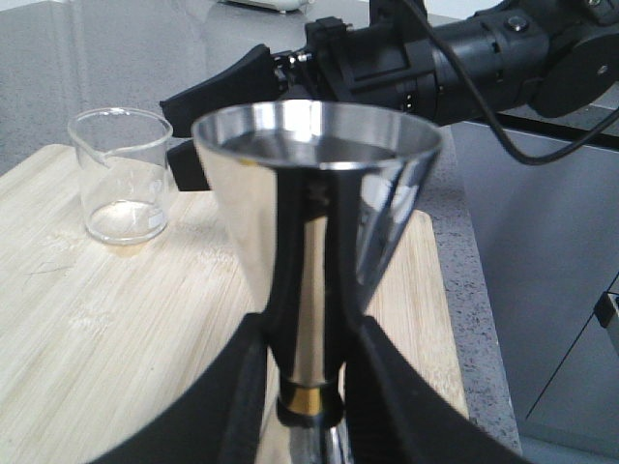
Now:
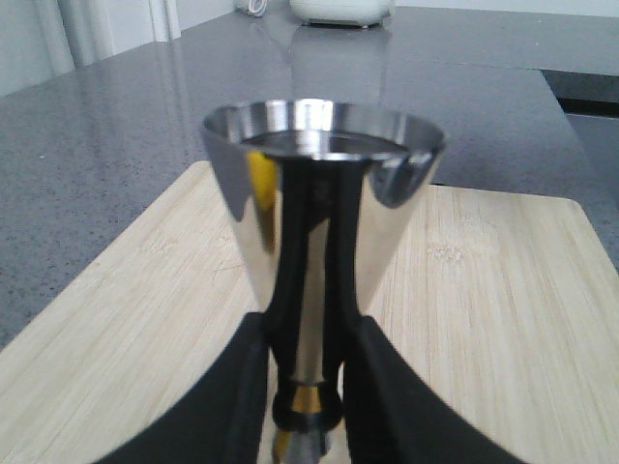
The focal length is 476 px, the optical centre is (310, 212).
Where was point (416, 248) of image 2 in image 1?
hidden
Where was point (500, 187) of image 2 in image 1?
hidden
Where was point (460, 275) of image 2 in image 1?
hidden
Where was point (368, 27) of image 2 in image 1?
[286, 12]
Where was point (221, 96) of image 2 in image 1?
[108, 70]
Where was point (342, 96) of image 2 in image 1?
hidden
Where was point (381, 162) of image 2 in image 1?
moved
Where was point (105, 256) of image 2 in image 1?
out of view
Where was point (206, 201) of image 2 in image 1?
[46, 192]
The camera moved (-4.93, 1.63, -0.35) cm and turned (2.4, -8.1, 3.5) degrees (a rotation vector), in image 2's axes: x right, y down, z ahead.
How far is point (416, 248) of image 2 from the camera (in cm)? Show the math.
In image 1: hidden, so can't triangulate
Depth by eye ≈ 27.3 cm
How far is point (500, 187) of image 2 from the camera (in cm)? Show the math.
In image 1: hidden, so can't triangulate
Depth by eye ≈ 38.4 cm
